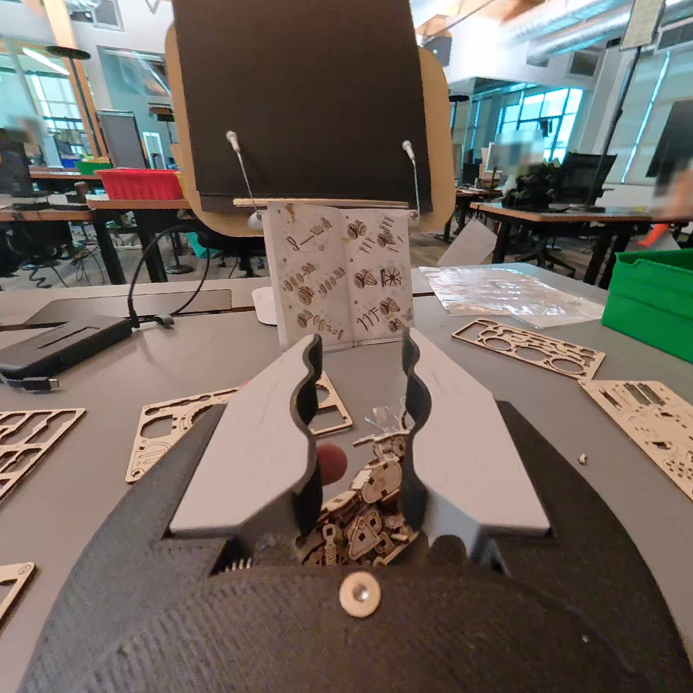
1. From the camera's viewpoint, is the surface at (310,280) closer in than the surface at (278,377)? Answer yes or no.
no
2. Along the viewing direction, how far away is the surface at (6,440) (inches)?
10.8 in
3. Find which of the surface at (398,377) and the surface at (433,184) lies farther from the camera.
the surface at (433,184)
